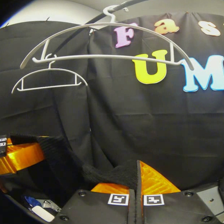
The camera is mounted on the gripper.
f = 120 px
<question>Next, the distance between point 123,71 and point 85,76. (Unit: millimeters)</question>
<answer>Looks like 429 millimeters.</answer>
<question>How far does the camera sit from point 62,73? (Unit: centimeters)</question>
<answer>Around 92.0 centimeters.</answer>
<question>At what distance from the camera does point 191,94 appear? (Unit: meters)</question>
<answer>Its depth is about 0.636 meters.</answer>
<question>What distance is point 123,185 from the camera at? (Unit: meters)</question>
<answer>I'd say 0.087 meters.</answer>
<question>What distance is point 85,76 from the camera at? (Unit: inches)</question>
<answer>Looks like 44.7 inches.</answer>
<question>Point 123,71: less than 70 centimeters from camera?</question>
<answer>no</answer>
